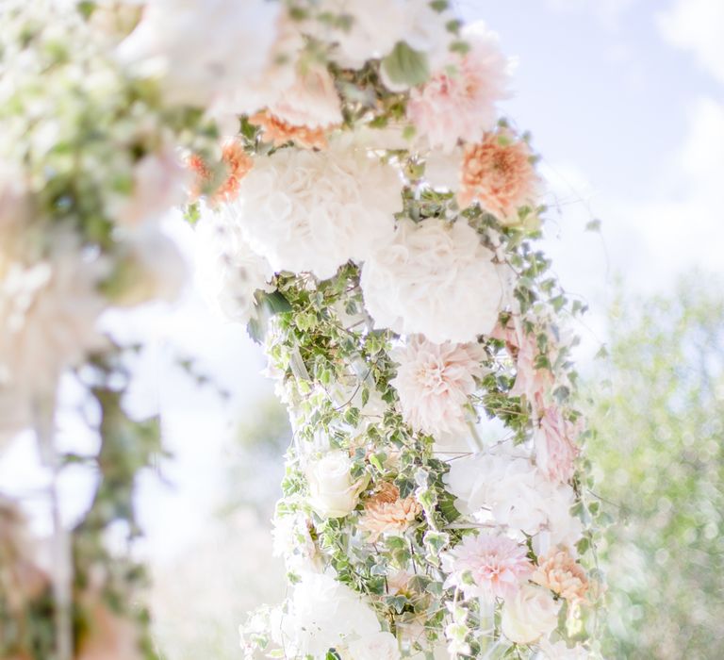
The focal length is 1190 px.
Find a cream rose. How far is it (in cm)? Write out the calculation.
Pixel: (333, 485)
Edge pixels: (329, 452), (337, 517)
Apparent size = √((337 - 329)² + (517 - 452)²) = 65 px
True size ≈ 7.6 cm
Depth = focal length · true size / apparent size = 1190 · 7.6 / 65 = 139.1 cm
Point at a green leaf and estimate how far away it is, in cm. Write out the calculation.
Pixel: (406, 65)
Edge pixels: (386, 57), (429, 76)
Apparent size = √((429 - 386)² + (76 - 57)²) = 47 px
True size ≈ 4.1 cm
Depth = focal length · true size / apparent size = 1190 · 4.1 / 47 = 103.8 cm
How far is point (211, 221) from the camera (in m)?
1.290
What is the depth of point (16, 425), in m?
0.895
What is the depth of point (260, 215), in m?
1.179
